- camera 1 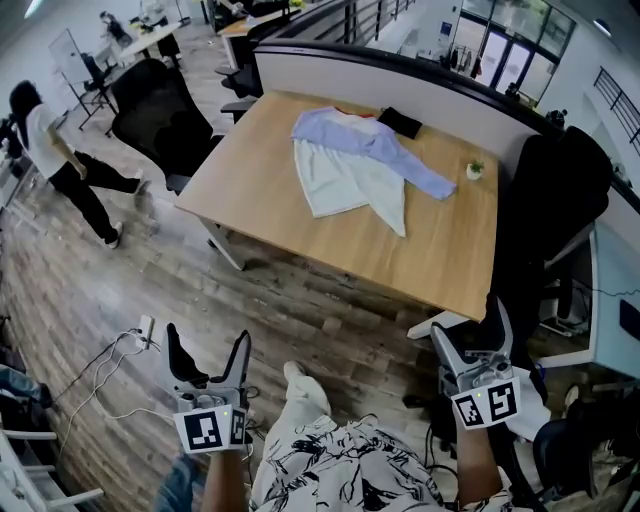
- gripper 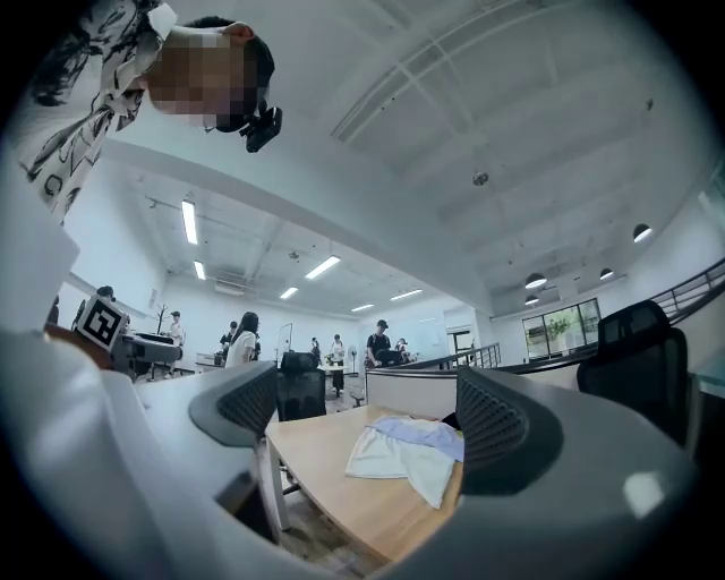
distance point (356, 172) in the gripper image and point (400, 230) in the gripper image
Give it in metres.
About 0.86 metres
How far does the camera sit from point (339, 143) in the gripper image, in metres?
About 1.67 metres
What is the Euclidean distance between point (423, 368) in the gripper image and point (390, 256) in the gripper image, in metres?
About 1.33 metres
